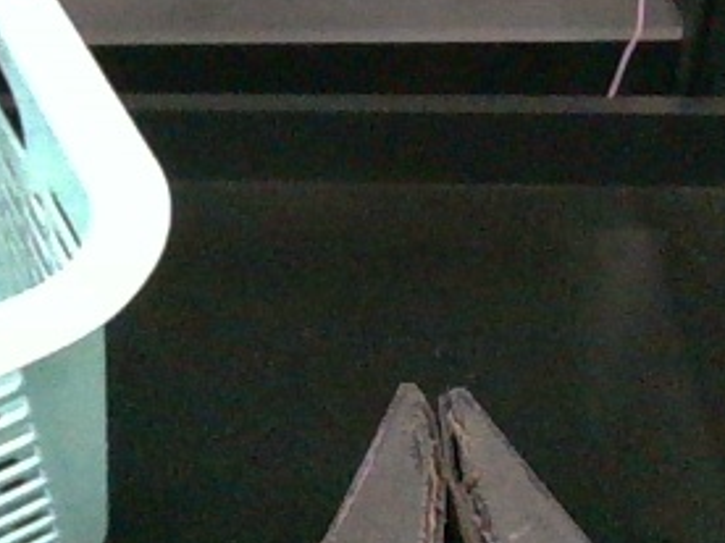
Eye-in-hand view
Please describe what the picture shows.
The picture shows a closed two-fingered gripper above a dark surface, with part of a pale green slotted basket on the left and a thin pinkish cord at the upper right.
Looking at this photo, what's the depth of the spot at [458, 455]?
0.089 m
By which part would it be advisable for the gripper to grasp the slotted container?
By its rim
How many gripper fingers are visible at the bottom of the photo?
Two
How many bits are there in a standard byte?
Eight bits
